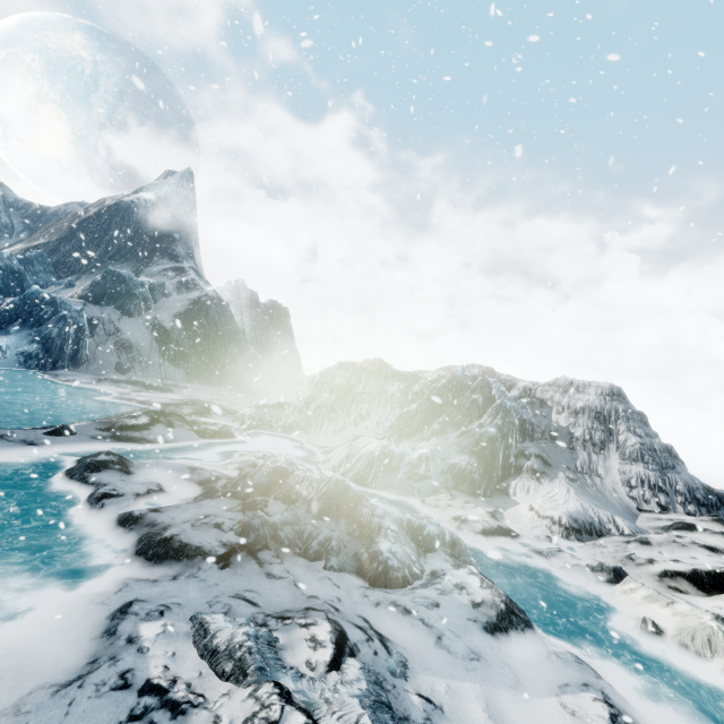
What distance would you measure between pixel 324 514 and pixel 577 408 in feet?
47.3

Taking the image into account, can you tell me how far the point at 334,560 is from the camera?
611cm

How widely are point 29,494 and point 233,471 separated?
4289 mm

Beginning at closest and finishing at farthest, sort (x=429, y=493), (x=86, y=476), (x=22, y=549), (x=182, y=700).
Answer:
(x=182, y=700) → (x=22, y=549) → (x=86, y=476) → (x=429, y=493)

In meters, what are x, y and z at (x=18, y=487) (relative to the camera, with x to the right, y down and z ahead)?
(-7.11, 2.59, 7.50)

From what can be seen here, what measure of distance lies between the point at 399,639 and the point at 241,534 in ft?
9.37

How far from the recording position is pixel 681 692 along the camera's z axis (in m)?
5.17

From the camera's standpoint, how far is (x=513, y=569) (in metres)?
8.06

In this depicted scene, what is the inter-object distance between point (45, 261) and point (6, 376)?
29.1m

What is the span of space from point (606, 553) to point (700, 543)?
2.07m

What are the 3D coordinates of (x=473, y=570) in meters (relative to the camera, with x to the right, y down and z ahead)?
(1.93, 3.62, 6.28)

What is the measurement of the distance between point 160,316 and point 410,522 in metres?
38.2

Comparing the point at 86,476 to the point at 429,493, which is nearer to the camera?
the point at 86,476

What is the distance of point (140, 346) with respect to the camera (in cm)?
3341

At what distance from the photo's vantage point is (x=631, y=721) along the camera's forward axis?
13.3ft

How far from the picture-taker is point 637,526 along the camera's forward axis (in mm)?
11125

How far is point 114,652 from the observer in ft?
11.5

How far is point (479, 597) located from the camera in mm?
5656

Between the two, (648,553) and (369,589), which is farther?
(648,553)

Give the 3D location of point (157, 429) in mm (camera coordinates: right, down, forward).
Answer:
(-7126, 2349, 12633)

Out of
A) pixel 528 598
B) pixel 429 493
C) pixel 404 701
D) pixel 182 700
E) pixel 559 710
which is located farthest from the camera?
pixel 429 493

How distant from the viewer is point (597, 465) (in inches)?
575

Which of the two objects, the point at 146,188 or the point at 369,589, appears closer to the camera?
the point at 369,589
